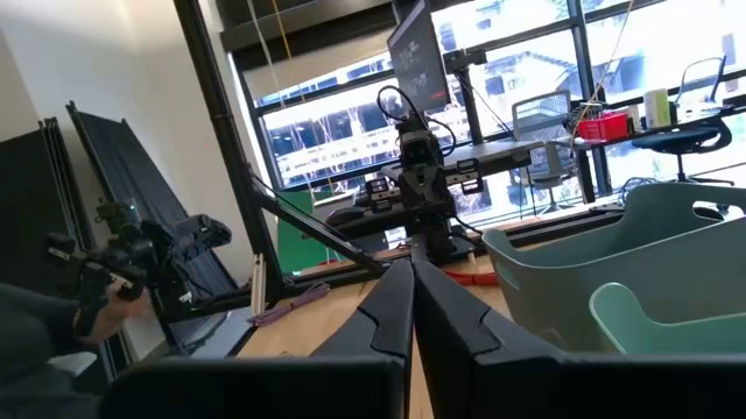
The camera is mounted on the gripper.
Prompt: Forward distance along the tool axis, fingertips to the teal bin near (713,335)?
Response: Around 13.9 centimeters

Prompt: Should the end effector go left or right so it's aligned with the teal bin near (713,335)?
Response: Right

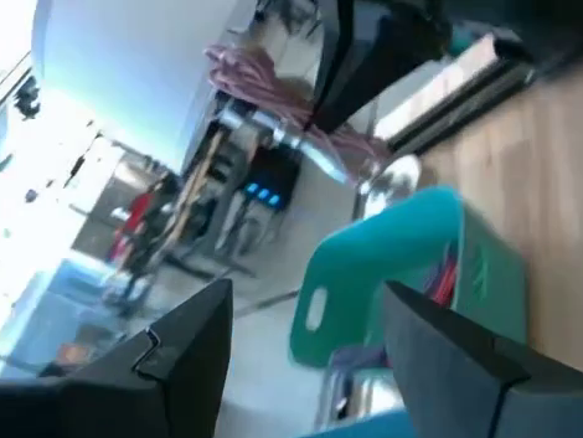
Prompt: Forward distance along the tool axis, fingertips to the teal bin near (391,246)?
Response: Around 39.9 centimeters

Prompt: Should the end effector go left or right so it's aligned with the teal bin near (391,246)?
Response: Right

